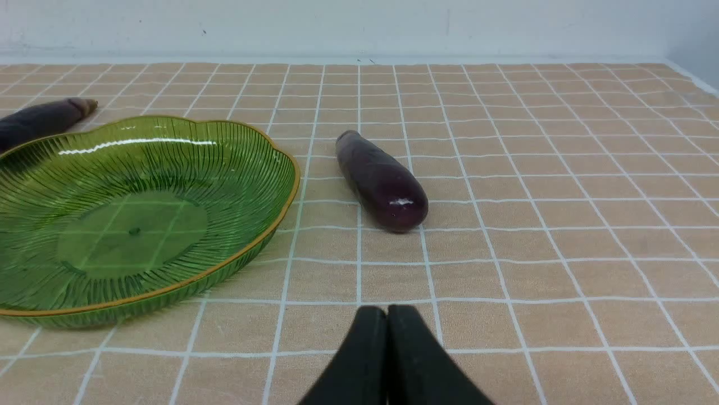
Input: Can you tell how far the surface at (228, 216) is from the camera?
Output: roughly 15.6 in
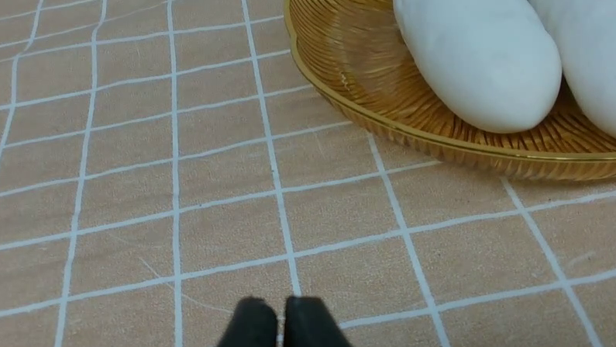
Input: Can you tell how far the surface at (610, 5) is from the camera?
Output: roughly 11.6 in
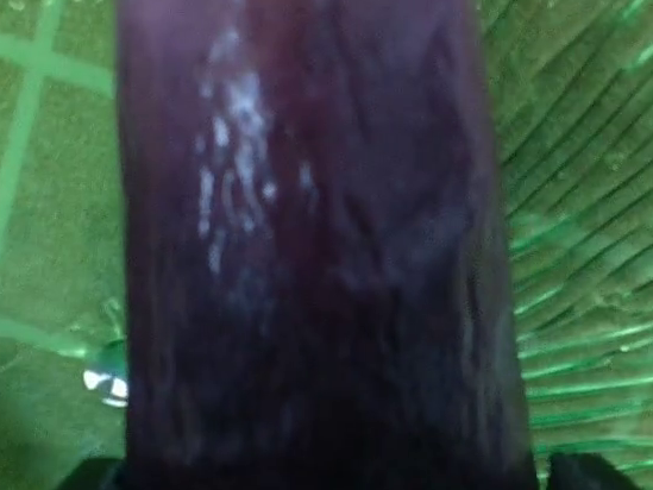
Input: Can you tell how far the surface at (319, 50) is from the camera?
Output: roughly 3.9 in
